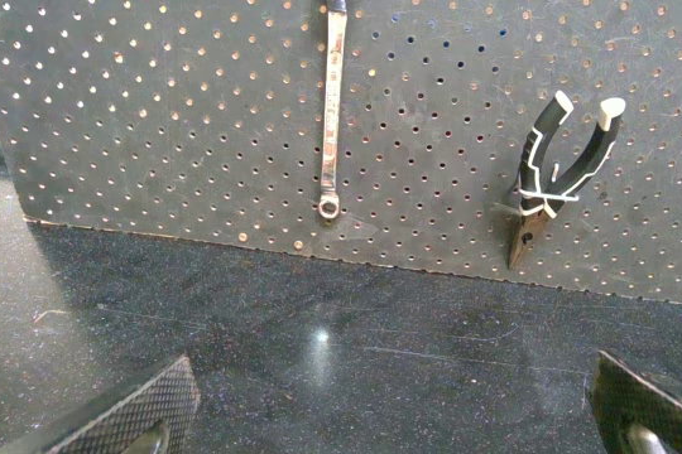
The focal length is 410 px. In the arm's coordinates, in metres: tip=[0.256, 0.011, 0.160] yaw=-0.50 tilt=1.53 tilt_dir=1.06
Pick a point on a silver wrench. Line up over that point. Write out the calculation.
Silver wrench: at (331, 114)
Where the gripper would land: below the picture
Gap right in the picture: about -0.056 m
Gap up in the picture: about 0.251 m
Picture right, in the arm's axes = (cos(yaw), sin(yaw)) = (cos(-0.50), sin(-0.50)) = (0.878, -0.479)
Picture up, in the arm's axes = (-sin(yaw), cos(yaw)) = (0.479, 0.878)
Move = gap right * picture right + gap up * picture up = -0.056 * (0.878, -0.479) + 0.251 * (0.479, 0.878) = (0.071, 0.247) m
Target = tip + move = (0.256, 0.011) + (0.071, 0.247) = (0.327, 0.258) m
Distance to move = sqrt(0.071^2 + 0.247^2) = 0.257 m
Lined up to begin with (within 0.02 m)? 0.257 >= 0.02, so no
